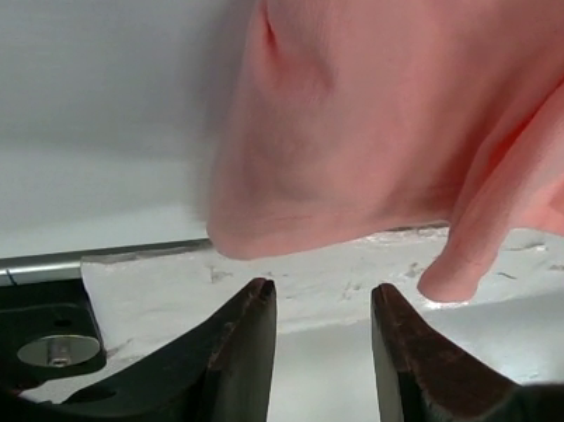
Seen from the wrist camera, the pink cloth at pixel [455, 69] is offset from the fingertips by four centimetres to the right.
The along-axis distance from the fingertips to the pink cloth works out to four centimetres.
